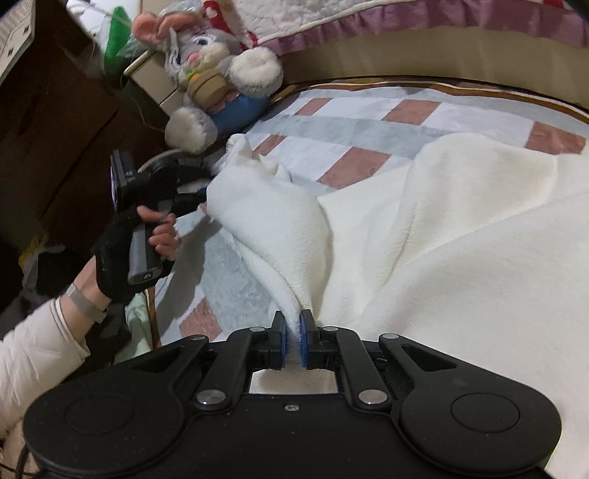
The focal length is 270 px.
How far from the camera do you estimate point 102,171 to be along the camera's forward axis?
483 mm

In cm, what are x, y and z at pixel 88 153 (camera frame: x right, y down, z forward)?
(-44.3, -22.5, 44.7)

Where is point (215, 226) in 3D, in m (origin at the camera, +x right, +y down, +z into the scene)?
(-0.115, -0.046, 0.411)

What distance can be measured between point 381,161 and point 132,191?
0.968 ft

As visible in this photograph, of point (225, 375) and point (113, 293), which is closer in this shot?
point (225, 375)

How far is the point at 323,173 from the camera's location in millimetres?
333

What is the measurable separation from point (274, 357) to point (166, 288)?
35.4 centimetres

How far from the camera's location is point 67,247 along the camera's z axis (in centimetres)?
50.4

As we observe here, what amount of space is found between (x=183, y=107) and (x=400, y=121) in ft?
1.671

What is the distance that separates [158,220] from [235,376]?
0.279 m

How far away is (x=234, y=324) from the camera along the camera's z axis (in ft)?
0.869

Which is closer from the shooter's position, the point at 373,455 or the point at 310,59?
the point at 373,455

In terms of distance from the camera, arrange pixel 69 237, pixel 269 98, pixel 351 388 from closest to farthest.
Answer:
pixel 351 388
pixel 69 237
pixel 269 98

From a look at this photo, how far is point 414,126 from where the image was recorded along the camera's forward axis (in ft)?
0.952

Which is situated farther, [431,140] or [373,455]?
[431,140]

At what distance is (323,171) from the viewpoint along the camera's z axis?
33.6 centimetres

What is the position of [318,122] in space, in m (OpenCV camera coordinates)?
(0.051, -0.233, 0.435)

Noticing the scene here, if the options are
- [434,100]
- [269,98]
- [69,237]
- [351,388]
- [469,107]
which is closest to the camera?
[351,388]

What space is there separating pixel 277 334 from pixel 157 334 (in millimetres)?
306

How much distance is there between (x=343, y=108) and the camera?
1.382 ft

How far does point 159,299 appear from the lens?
15.19 inches

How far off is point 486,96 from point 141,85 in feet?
2.747

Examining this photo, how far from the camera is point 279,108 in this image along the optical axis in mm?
603
